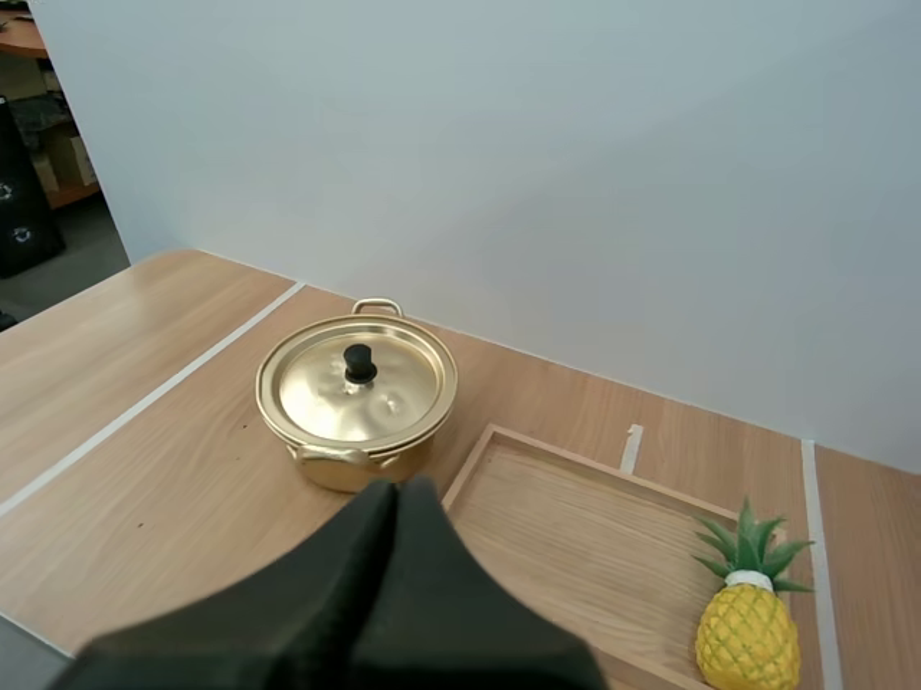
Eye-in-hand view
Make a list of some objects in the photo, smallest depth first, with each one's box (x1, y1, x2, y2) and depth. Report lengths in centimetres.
- yellow toy pineapple: [694, 499, 812, 690], 33.4 cm
- wooden tray: [443, 426, 737, 690], 43.6 cm
- gold metal pot: [256, 298, 458, 492], 45.7 cm

